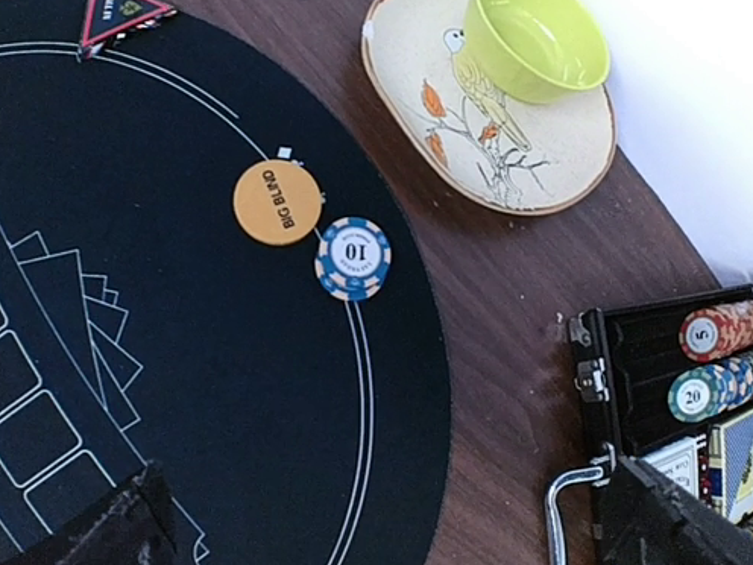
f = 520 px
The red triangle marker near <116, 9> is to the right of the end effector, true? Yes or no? No.
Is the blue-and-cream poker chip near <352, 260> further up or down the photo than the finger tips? Up.
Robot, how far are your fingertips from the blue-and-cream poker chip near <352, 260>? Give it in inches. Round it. Around 8 in.
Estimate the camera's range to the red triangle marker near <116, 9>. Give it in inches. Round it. Around 11 in.
